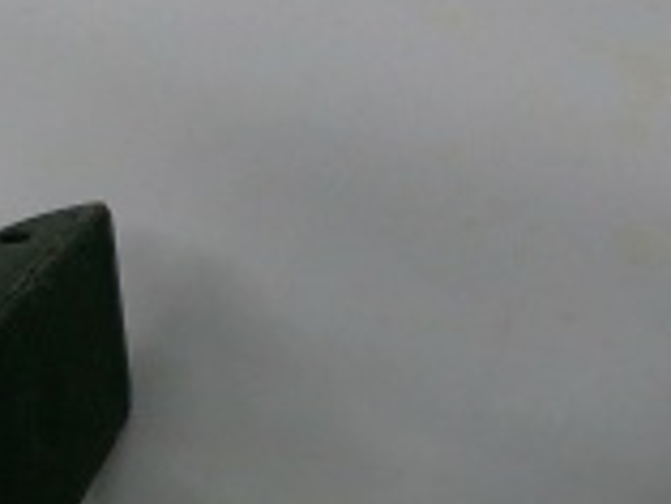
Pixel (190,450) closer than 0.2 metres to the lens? Yes
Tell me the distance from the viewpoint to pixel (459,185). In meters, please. About 0.116 metres
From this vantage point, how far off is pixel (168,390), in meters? About 0.106 metres
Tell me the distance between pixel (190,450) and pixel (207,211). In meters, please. About 0.029 metres
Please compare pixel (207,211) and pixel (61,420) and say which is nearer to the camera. Pixel (61,420)
